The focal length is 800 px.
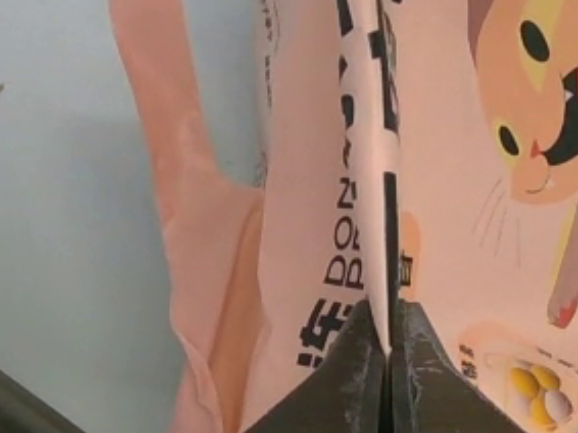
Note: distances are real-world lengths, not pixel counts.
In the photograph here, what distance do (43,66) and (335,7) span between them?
0.734ft

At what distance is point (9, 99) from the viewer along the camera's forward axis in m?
0.336

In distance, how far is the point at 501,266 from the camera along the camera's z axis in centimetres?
17.6

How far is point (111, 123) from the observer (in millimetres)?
326

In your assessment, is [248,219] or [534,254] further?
[248,219]

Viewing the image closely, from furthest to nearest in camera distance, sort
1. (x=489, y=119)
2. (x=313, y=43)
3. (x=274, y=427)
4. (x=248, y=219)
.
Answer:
1. (x=248, y=219)
2. (x=489, y=119)
3. (x=313, y=43)
4. (x=274, y=427)

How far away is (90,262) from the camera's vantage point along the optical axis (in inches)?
12.66

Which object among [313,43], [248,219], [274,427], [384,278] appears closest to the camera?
[274,427]

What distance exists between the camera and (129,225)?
1.049ft

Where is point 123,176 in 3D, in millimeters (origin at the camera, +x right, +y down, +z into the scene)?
(-63, -16, 322)

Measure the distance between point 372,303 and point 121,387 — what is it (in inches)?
8.29

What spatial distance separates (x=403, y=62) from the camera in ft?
0.487

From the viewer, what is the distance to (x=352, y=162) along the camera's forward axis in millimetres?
124

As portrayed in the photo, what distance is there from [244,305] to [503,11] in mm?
93

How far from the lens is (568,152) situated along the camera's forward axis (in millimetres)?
193

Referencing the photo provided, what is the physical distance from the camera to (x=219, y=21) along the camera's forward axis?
0.321 m

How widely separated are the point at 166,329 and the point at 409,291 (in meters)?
0.175

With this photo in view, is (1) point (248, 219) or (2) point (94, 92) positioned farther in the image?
(2) point (94, 92)

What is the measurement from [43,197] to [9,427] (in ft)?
0.350

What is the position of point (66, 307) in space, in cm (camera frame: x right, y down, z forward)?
(-8.4, 3.5, 32.2)

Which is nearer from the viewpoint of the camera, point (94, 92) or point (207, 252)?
point (207, 252)

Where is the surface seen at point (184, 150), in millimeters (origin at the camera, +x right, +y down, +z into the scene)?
(-27, -18, 217)

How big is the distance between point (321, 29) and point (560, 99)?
7.5 cm
